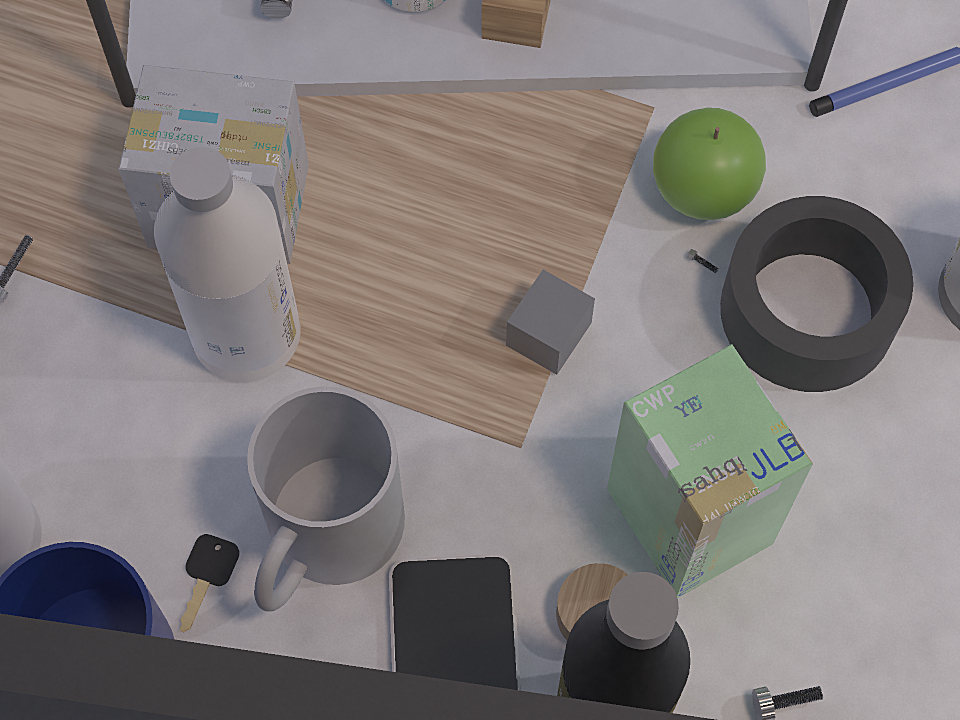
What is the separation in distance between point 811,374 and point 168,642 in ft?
2.067

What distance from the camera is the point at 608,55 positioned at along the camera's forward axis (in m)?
1.139

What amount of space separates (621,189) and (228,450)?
29.0cm

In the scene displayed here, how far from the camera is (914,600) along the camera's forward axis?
40.03 inches

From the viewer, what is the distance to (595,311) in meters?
1.087

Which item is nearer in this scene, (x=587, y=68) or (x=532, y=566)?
(x=532, y=566)

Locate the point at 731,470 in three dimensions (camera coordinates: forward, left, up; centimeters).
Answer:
(90.3, -12.6, -5.5)

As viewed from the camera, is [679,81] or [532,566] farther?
[679,81]

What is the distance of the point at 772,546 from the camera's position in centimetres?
102.9

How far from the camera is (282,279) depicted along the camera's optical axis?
0.993m

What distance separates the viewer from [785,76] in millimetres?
1138

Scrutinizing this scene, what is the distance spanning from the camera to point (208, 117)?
102.4 cm

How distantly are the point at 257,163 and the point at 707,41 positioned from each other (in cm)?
31.2

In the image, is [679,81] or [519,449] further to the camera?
[679,81]

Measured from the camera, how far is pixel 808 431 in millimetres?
1057

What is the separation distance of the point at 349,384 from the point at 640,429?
220 mm

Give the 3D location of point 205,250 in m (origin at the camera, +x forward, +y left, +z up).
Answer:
(0.930, 0.141, 0.056)
